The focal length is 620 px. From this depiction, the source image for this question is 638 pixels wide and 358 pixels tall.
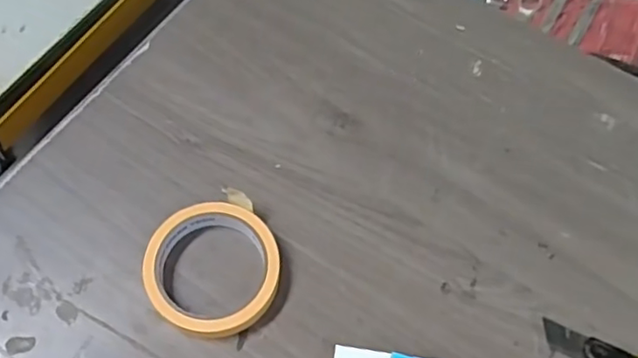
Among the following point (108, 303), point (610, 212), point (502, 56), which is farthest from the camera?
point (502, 56)

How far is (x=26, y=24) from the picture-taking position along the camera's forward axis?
36.37 inches

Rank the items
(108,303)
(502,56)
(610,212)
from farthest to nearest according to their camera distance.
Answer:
(502,56), (610,212), (108,303)

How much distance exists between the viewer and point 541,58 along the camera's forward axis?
1.858ft

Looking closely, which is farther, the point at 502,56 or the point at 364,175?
the point at 502,56

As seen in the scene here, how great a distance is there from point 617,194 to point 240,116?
31.0cm

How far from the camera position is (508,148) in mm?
525

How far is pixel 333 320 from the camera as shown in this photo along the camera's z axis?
0.455 m

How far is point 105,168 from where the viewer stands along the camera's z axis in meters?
0.491

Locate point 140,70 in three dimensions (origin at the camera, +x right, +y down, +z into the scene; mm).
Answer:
(-158, -96, 544)

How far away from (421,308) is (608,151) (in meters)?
0.209

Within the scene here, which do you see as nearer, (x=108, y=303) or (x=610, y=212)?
(x=108, y=303)

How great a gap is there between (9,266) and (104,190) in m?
0.091

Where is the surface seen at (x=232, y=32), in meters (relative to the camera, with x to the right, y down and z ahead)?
(-0.078, -0.131, 0.558)

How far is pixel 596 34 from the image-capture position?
841mm

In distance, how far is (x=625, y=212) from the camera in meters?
0.508

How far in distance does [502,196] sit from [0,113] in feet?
2.345

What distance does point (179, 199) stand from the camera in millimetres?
479

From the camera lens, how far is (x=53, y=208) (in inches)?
19.00

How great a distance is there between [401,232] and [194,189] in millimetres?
166

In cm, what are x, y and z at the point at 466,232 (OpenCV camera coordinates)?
(11.3, 4.2, 49.1)

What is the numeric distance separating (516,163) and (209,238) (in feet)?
0.835
